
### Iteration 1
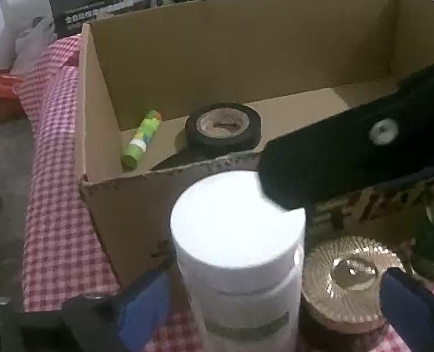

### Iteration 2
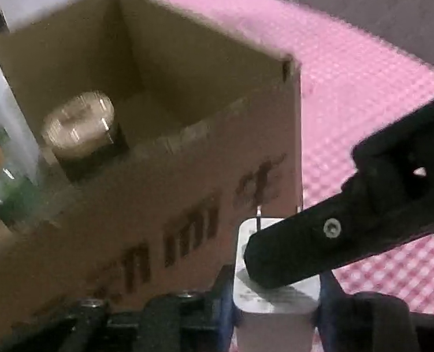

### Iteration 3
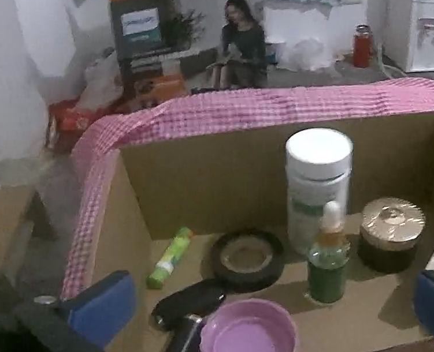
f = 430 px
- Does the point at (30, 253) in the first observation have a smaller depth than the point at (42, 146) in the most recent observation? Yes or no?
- yes
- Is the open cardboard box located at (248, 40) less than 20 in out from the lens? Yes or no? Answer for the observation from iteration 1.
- yes
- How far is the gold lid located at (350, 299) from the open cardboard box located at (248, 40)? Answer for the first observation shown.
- approximately 10.6 in
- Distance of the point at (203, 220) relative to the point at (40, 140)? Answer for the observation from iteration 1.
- approximately 11.5 in
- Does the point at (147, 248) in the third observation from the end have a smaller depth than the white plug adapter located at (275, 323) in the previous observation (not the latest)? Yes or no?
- no
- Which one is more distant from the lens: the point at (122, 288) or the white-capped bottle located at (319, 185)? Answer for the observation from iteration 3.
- the white-capped bottle located at (319, 185)
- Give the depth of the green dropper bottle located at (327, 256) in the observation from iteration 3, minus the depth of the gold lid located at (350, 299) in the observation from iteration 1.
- 4.6 in
